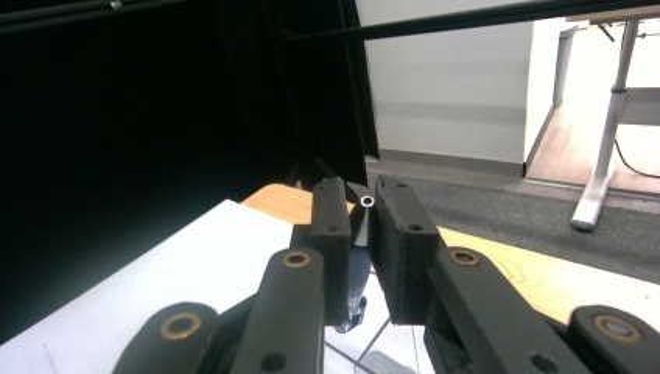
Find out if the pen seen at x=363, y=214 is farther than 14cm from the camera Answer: no
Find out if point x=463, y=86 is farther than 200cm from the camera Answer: no
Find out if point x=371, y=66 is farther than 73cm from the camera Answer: yes
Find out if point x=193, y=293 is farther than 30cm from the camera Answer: yes
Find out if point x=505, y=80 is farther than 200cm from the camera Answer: no
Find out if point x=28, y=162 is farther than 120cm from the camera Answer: no
